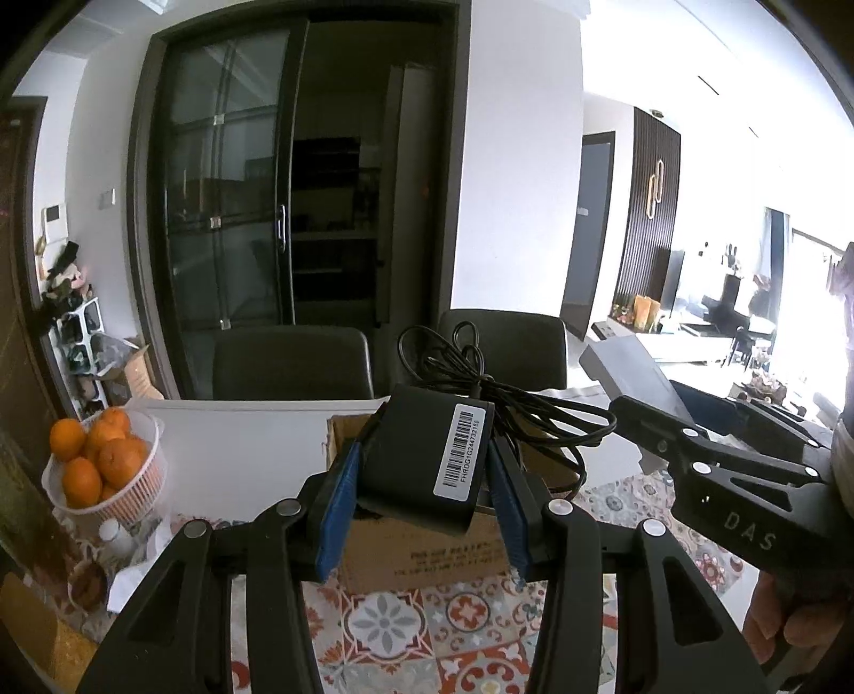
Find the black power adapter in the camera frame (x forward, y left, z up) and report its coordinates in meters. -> (0.109, 0.000, -0.033)
